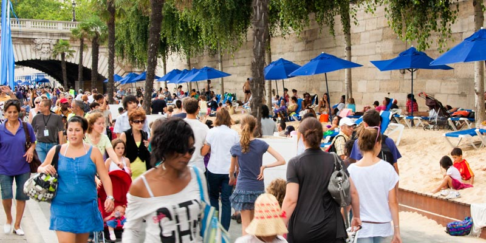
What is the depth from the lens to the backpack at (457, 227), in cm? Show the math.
Edges: (445, 232), (473, 223)
Real span across the line of sight ≈ 40.7 cm
Apparent span = √((473 − 445)² + (232 − 223)²) = 29 px
Focal length ≈ 580 px
Depth = focal length × real span / apparent span = 580 × 40.7 / 29 = 814.0 cm
